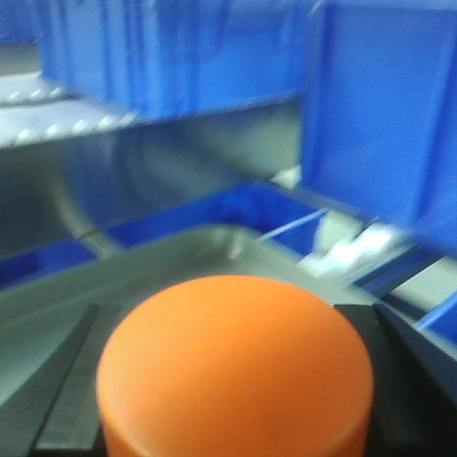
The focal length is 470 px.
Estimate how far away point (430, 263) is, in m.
0.368
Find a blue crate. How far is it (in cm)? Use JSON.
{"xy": [158, 57], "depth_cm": 57.8}
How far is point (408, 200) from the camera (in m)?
0.361
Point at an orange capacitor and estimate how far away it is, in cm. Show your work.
Pixel: (228, 366)
Edges: (99, 366), (370, 366)
Apparent span = 370 - 99 = 271 px
True span ~ 4.6 cm
Depth = focal length * true span / apparent span = 470 * 4.6 / 271 = 8.0 cm
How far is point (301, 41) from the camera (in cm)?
70.3
